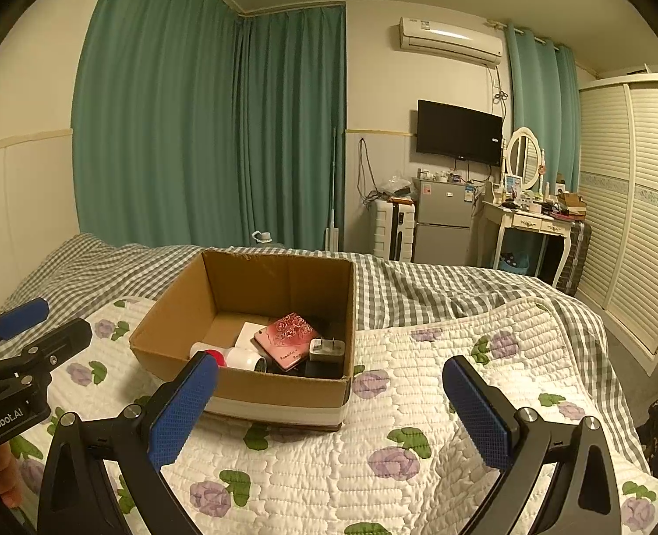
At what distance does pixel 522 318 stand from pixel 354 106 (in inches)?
81.08

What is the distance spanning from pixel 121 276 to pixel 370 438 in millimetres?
562

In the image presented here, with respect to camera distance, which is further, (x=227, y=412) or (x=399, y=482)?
(x=227, y=412)

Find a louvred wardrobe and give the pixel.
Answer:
(630, 201)

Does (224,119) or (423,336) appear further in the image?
(224,119)

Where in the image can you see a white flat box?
(249, 333)

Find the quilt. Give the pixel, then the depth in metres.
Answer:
(419,398), 0.269 metres

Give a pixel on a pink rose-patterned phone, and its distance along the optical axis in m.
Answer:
(288, 337), 0.322 m

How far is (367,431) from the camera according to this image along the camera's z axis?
23.7 centimetres

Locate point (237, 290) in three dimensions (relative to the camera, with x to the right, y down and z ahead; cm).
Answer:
(-13.4, 3.3, 37.9)

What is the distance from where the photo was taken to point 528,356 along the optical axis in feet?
0.91

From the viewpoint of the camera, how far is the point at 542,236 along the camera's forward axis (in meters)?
1.80

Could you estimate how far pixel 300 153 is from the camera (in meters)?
2.06

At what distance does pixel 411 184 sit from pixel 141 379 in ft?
5.91

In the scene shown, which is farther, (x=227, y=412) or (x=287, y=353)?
(x=287, y=353)

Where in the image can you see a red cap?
[215, 355]

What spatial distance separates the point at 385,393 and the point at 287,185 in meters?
2.12

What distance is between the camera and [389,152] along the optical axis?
1.93m

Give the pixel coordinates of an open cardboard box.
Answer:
(284, 392)

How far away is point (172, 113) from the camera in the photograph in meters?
1.18

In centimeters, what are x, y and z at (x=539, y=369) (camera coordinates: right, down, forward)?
(27.6, 13.1, 25.5)

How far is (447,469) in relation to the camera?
0.580ft

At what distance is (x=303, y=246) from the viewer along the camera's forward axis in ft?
7.69
